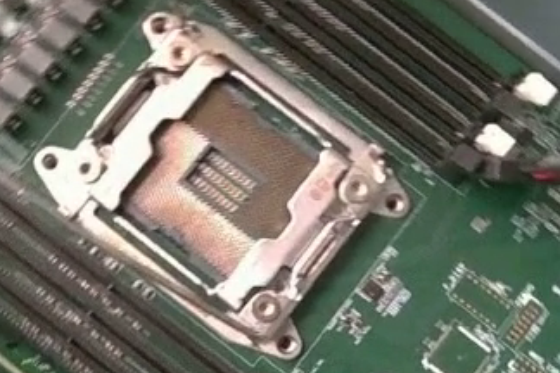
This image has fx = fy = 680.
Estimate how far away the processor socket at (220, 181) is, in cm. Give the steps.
Actual size ≈ 8.5 cm
Edge pixels: (111, 101), (329, 262)
Size in the image = √((329 - 111)² + (262 - 101)²) = 271 px
Distance from the camera = focal length · actual size / size in the image = 680 · 8.5 / 271 = 21.3 cm
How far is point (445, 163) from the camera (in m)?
0.208
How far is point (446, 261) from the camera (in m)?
0.216
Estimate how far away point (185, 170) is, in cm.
21.4
